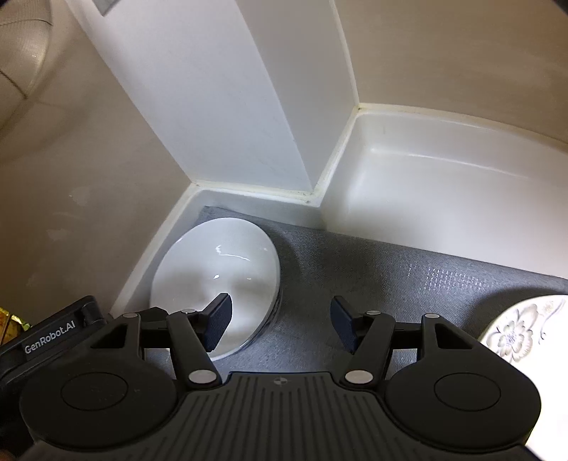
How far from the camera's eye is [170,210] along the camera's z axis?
0.868ft

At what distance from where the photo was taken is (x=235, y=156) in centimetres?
21.6

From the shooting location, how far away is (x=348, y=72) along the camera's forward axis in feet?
0.764

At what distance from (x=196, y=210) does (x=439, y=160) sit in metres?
0.286

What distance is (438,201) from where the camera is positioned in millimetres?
235

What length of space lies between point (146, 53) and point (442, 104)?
0.282m

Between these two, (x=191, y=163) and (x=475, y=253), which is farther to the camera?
(x=191, y=163)

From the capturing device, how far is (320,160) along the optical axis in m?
0.217

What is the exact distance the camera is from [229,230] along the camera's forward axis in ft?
0.705

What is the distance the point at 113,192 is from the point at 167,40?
0.462ft

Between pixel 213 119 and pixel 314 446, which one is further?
pixel 213 119

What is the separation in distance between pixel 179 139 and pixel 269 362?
0.705 ft

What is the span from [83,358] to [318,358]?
0.175 metres

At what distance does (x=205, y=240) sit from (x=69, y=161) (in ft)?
0.462

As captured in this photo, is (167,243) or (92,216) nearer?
(92,216)

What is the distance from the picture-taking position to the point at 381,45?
19.6 cm

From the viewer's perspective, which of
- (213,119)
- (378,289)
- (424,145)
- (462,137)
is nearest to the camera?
(213,119)

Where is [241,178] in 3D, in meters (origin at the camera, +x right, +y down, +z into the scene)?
(-0.040, -0.055, 0.243)

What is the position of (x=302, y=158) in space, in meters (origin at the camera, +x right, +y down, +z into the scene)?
(0.014, -0.059, 0.190)

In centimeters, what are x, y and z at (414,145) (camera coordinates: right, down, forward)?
(15.2, -10.8, 26.8)

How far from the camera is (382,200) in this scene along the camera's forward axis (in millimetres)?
259

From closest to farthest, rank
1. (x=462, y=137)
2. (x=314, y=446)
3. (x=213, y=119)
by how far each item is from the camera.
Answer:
(x=314, y=446), (x=213, y=119), (x=462, y=137)

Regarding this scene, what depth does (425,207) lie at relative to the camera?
23.8cm
